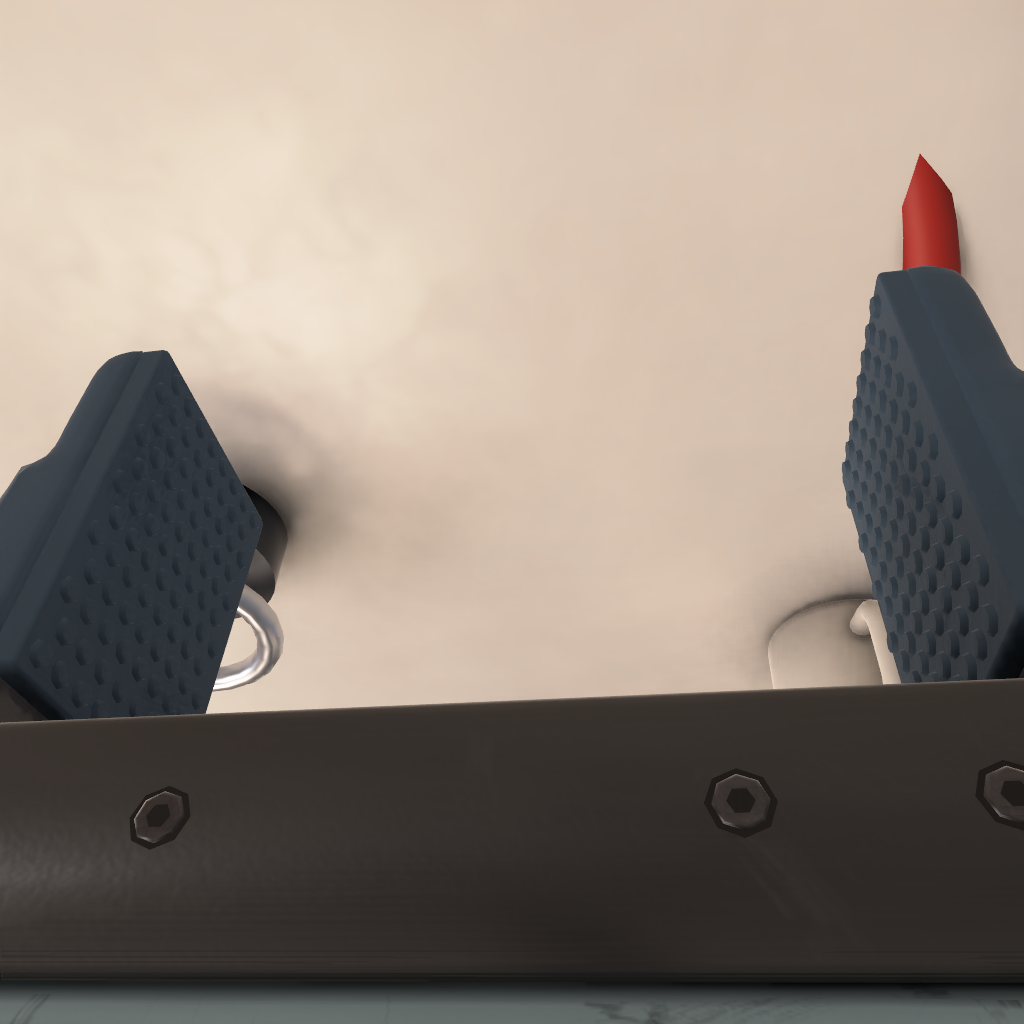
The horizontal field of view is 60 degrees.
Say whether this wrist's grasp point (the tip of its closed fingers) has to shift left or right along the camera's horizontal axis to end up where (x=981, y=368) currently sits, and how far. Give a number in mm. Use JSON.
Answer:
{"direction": "right", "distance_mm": 49}

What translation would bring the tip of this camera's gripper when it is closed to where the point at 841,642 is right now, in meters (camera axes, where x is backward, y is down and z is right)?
(-0.309, 0.080, 0.163)

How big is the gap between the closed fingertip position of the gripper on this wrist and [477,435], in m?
0.253

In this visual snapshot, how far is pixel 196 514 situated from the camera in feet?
0.416

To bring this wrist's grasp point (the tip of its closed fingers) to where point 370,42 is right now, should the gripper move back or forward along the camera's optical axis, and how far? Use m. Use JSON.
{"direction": "forward", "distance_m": 0.133}

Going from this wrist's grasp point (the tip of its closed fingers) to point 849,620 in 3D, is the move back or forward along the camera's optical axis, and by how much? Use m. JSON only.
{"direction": "forward", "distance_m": 0.315}

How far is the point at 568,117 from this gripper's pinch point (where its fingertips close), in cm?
18.5

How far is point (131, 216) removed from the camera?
12.21 inches

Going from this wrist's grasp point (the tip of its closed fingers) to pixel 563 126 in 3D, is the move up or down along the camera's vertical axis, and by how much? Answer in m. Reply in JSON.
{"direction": "up", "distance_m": 0.109}

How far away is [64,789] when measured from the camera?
0.070m

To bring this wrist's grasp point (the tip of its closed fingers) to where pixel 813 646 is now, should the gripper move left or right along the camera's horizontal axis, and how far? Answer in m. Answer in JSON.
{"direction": "right", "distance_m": 0.152}

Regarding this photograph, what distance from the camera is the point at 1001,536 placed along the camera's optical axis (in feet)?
0.264

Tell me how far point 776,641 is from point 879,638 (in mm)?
82

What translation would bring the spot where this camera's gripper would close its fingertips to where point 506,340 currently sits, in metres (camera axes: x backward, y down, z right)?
(-0.213, -0.053, -0.004)

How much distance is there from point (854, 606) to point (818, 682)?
47mm

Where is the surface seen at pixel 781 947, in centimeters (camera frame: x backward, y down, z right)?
(-5.4, 2.7, 1.7)

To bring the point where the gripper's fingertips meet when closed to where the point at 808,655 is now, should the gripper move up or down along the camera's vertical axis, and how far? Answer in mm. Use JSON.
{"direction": "down", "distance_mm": 87}

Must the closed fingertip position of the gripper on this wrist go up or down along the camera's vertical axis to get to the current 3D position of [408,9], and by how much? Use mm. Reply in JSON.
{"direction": "up", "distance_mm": 132}

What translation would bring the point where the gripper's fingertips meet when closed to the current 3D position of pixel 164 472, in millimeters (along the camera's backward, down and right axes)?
(10, 9, -49)

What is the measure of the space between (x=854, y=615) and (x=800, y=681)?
0.043 m
